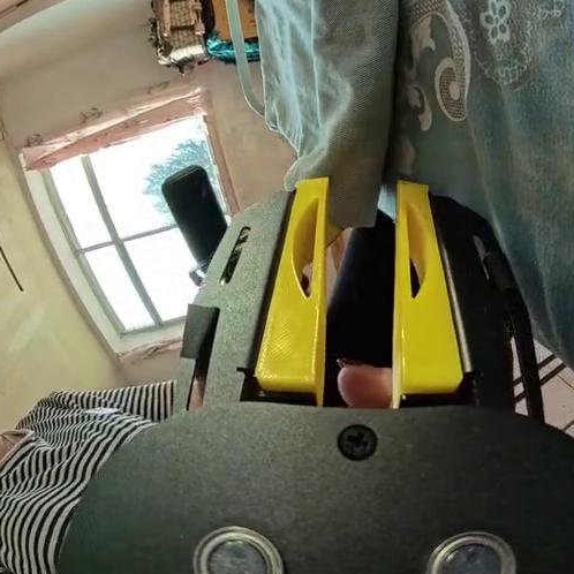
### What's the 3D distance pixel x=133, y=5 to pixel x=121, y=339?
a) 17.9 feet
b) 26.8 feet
a

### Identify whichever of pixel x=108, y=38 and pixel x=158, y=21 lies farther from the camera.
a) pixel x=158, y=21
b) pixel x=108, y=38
b

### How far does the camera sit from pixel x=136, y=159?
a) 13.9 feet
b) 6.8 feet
a

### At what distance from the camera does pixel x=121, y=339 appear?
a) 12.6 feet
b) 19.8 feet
b

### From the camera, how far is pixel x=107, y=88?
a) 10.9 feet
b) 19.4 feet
a

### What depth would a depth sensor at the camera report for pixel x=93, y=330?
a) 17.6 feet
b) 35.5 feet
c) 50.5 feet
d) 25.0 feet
a

